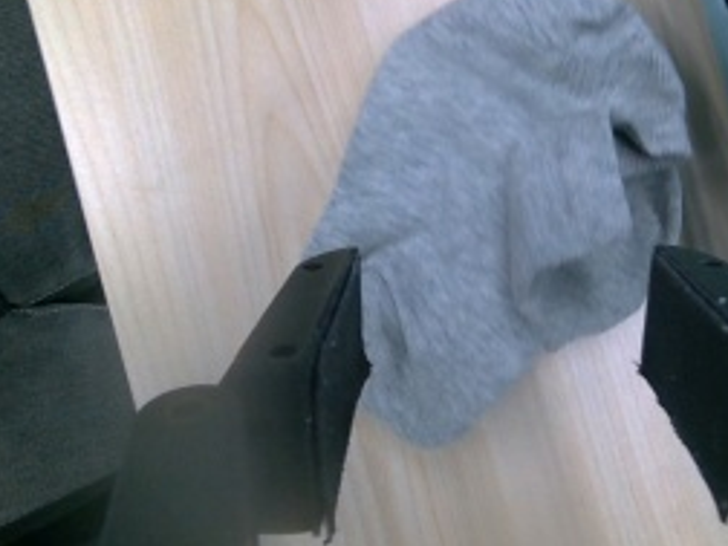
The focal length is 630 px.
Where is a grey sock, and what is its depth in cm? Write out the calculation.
Location: (518, 221)
Edges: (389, 50), (588, 333)
Size in pixels = sqrt((588 - 389)^2 + (333 - 50)^2) = 346 px
Real size: about 11.1 cm
Depth = focal length * real size / size in pixels = 630 * 11.1 / 346 = 20.2 cm
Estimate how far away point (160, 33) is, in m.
0.21
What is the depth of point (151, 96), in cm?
20.9
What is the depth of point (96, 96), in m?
0.21
